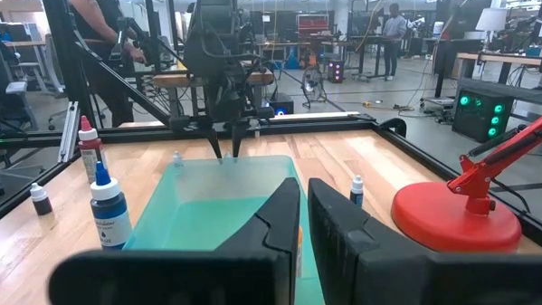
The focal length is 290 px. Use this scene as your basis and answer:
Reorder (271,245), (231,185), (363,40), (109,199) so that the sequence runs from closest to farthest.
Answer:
(271,245), (109,199), (231,185), (363,40)

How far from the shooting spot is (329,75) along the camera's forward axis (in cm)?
445.7

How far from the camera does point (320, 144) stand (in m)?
0.704

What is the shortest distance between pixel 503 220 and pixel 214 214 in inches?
14.90

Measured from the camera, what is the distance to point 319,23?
13.546 feet

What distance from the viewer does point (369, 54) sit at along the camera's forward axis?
179.65 inches

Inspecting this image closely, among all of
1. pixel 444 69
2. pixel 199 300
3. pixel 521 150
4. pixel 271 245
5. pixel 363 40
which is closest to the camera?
pixel 199 300

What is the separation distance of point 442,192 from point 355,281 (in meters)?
0.432

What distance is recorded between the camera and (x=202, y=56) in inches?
16.38

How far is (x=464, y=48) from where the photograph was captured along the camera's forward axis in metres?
3.554

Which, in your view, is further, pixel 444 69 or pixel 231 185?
pixel 444 69

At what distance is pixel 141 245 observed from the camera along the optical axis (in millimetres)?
299

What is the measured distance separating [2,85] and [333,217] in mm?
3201

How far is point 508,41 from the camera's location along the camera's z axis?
302.8cm

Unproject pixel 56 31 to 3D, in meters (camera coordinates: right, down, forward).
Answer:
(-0.462, -0.261, 0.629)

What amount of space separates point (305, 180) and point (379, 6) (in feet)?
14.629

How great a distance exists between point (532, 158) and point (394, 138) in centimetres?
331.8

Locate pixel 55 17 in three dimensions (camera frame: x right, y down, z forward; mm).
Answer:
(-457, -286, 620)

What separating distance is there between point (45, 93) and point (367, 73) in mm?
4546

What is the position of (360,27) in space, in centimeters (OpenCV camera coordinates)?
(131.6, -183.4, 426.2)

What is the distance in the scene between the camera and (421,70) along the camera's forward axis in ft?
14.903

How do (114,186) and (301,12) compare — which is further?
(301,12)

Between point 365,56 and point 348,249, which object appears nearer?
point 348,249
